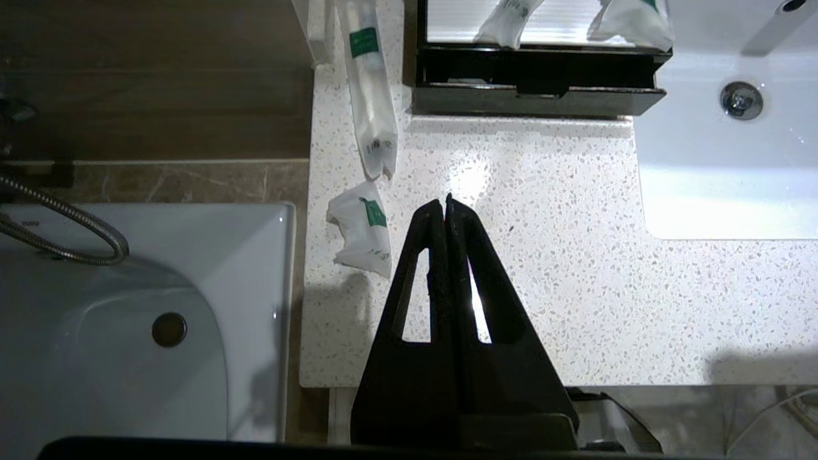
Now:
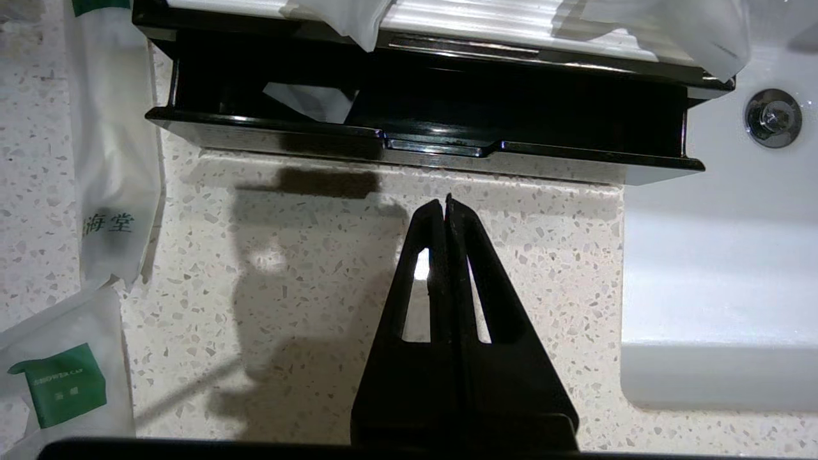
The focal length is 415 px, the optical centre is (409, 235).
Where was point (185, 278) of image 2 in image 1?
[408, 177]
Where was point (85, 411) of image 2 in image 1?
[382, 225]
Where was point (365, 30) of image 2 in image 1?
[514, 41]
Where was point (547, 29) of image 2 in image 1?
[585, 38]
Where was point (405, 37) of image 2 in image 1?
[526, 46]
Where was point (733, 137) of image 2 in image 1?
[714, 114]
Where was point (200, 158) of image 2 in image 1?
[411, 119]
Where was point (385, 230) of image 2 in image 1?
[507, 149]
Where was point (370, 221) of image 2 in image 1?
[499, 145]
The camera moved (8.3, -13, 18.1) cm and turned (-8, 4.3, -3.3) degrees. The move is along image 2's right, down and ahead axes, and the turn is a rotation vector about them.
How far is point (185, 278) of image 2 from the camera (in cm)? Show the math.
Same point in image 1: (408, 177)
Lens distortion: small
With the camera's turn undone = (408, 177) rotated by (8, -4.3, 3.3) degrees = (381, 115)
Disparity in x = 381 - 185 = 196 px
Pixels from centre = 381 - 409 = -28 px
Depth = (focal length * move right - pixels from centre * move ahead) / disparity = (415 * 8.3 - (-28) * 18.1) / 196 = (3444.5 - (-506.8)) / 196 = 3951.3 / 196 = 20.2 cm
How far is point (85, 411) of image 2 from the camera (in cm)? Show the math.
Same point in image 1: (382, 225)
Lens distortion: small
With the camera's turn undone = (382, 225) rotated by (8, -4.3, 3.3) degrees = (352, 164)
Disparity in x = 352 - 85 = 267 px
Pixels from centre = 352 - 409 = -57 px
Depth = (focal length * move right - pixels from centre * move ahead) / disparity = (415 * 8.3 - (-57) * 18.1) / 267 = (3444.5 - (-1031.7)) / 267 = 4476.2 / 267 = 16.8 cm
